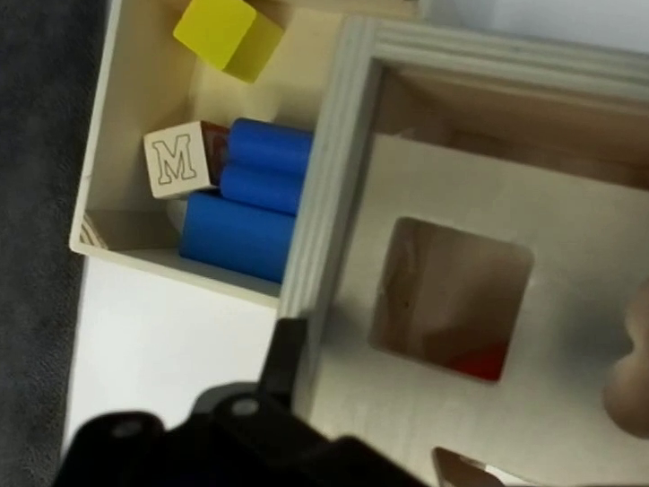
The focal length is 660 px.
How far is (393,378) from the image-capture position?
165 millimetres

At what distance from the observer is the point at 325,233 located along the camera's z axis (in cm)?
16.1

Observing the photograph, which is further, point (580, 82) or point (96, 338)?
point (96, 338)

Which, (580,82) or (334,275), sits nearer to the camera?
(580,82)

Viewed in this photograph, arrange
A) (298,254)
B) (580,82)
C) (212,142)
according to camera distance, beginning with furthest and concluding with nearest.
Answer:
1. (212,142)
2. (298,254)
3. (580,82)

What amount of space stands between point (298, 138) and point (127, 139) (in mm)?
80

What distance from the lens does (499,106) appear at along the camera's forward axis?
0.171 m

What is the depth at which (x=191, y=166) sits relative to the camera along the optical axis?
0.977 ft

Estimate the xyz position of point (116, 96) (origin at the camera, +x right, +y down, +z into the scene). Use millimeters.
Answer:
(-88, -62, 287)

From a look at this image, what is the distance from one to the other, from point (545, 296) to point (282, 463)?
85mm

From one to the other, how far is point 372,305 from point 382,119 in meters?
0.047

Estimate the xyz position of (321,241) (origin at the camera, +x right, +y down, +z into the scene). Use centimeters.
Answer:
(-0.1, 0.0, 16.2)

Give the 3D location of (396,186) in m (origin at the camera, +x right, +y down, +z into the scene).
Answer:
(0.018, -0.014, 0.163)

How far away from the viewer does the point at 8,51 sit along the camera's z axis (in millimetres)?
360

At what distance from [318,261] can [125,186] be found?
0.170m

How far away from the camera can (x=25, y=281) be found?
36.0 centimetres

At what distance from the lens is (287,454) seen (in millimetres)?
97

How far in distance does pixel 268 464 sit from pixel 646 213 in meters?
0.102

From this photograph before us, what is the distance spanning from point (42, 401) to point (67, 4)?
20.6cm

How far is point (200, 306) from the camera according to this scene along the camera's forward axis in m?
0.334

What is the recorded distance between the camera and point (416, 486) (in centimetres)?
8.7

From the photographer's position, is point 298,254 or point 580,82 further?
point 298,254

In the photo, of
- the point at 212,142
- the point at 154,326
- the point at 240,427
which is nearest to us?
the point at 240,427
